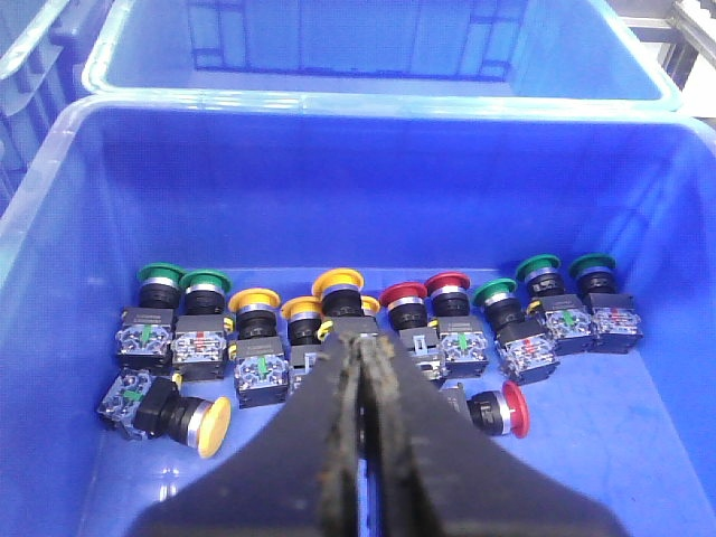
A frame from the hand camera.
Judging by eye, the spot at (652, 101) is 402 mm from the camera.
The spot at (303, 266) appears at a camera distance of 464 mm.
Relative to the camera, the spot at (298, 280) sits at a depth of 458 mm.
From the lens, the spot at (192, 257) is about 442 mm away.
In this image, the depth of the spot at (614, 47) is roughly 475 mm.
Of the spot at (118, 487) and the spot at (677, 323), the one nearer the lens is the spot at (118, 487).
